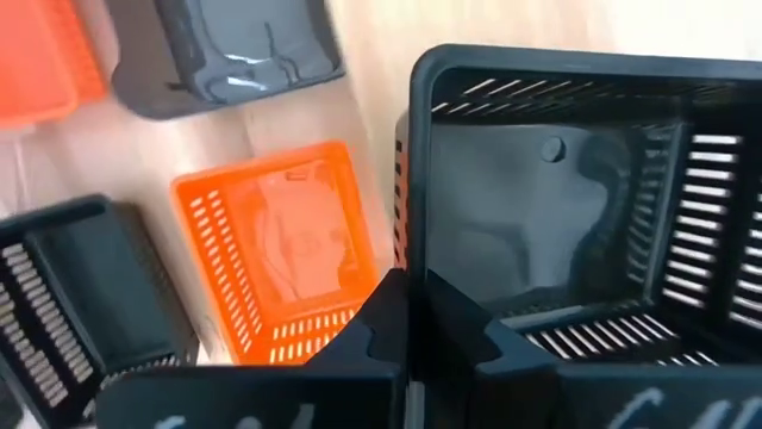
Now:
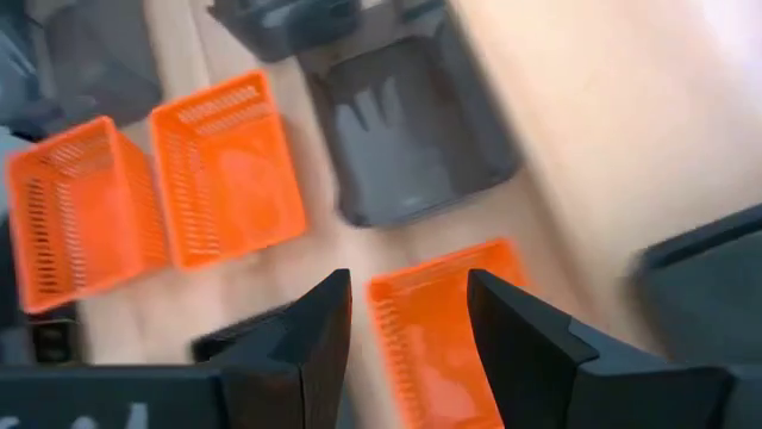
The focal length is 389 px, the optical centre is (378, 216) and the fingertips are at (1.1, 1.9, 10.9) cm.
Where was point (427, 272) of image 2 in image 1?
[250, 170]
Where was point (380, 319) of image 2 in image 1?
[192, 220]
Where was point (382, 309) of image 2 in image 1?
[195, 209]
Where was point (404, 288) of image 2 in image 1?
[223, 184]
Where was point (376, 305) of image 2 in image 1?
[187, 206]
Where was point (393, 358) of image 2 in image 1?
[212, 256]
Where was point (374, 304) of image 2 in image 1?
[184, 204]
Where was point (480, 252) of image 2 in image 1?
[316, 154]
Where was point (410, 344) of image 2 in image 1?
[237, 238]
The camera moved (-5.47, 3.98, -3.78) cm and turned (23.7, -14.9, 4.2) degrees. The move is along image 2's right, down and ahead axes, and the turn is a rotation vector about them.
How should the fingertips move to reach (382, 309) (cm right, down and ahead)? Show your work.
Match in image 1: (195, 209)
Lens distortion: small
Corrected for the turn = (195, 209) rotated by (-23.7, 14.9, -4.2) degrees = (304, 383)
Parallax in x = 304 − 382 = -78 px
Pixels from centre = 304 − 378 = -74 px
Depth = (focal length × move right − pixels from centre × move ahead) ÷ parallax = (389 × (-5.47) − (-74) × (-3.78)) ÷ (-78) = (-2127.83 − 279.72) ÷ (-78) = -2407.55 ÷ (-78) = 30.9 cm
Right of the camera = (x − centre x) × depth ÷ focal length = (382 − 378) × 30.9 ÷ 389 = 0.3 cm
Down from the camera = (y − centre y) × depth ÷ focal length = (309 − 216) × 30.9 ÷ 389 = 7.4 cm
From the fingertips = (right, down, depth) − fingertips = (0.3, 7.4, 30.9) − (1.1, 1.9, 10.9) = (-0.8, 5.5, 20.0) cm
Is that point where the fingertips would close? no
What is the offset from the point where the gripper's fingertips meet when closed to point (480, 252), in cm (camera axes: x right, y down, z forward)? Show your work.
Match in image 1: (316, 154)
Lens distortion: small
Corrected for the turn = (316, 154) rotated by (-23.7, 14.9, -4.2) degrees = (421, 319)
Parallax in y = 319 − 252 = 67 px
Pixels from centre = 319 − 216 = 103 px
Depth = (focal length × move down − pixels from centre × move ahead) ÷ parallax = (389 × 3.98 − 103 × (-3.78)) ÷ 67 = (1548.22 − (-389.34)) ÷ 67 = 1937.56 ÷ 67 = 28.9 cm
Right of the camera = (x − centre x) × depth ÷ focal length = (480 − 378) × 28.9 ÷ 389 = 7.6 cm
Down from the camera = (y − centre y) × depth ÷ focal length = (252 − 216) × 28.9 ÷ 389 = 2.7 cm
From the fingertips = (right, down, depth) − fingertips = (7.6, 2.7, 28.9) − (1.1, 1.9, 10.9) = (6.5, 0.8, 18.0) cm
Is that point where the fingertips would close? no
